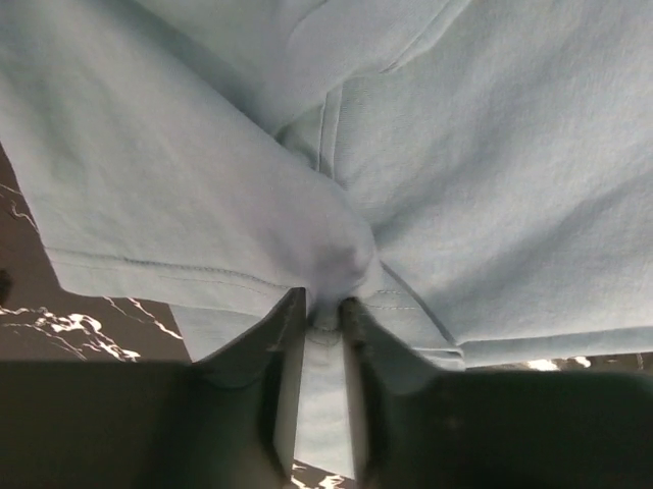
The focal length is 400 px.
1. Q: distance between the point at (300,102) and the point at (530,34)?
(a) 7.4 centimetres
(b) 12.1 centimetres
(a) 7.4 centimetres
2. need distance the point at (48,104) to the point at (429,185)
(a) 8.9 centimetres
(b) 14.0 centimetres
(b) 14.0 centimetres
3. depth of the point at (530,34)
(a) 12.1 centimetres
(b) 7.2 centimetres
(a) 12.1 centimetres
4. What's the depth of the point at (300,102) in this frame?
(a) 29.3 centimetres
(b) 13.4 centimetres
(b) 13.4 centimetres
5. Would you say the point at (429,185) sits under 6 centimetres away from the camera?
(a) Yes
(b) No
(b) No
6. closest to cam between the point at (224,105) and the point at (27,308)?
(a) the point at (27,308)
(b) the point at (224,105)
(b) the point at (224,105)
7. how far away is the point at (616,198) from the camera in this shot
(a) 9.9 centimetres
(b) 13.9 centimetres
(b) 13.9 centimetres
